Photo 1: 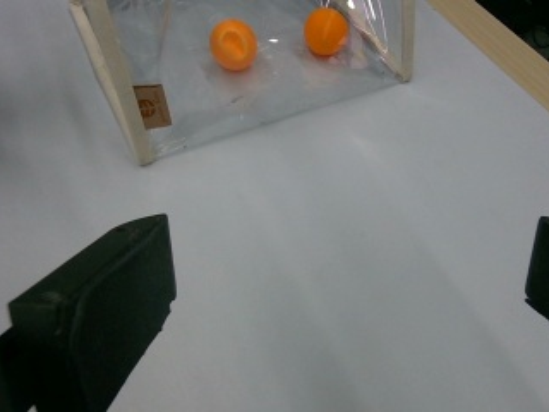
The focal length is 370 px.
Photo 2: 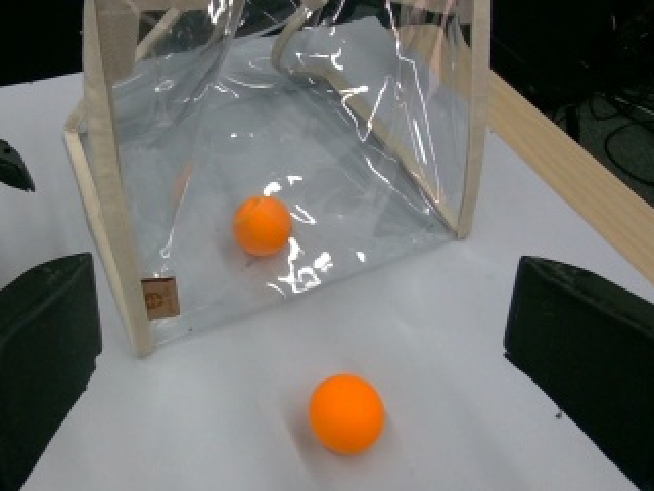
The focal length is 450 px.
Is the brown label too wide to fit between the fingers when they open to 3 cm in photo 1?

no

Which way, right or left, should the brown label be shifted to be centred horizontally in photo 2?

right

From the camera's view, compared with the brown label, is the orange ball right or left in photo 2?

right

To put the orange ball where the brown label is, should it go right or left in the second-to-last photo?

left

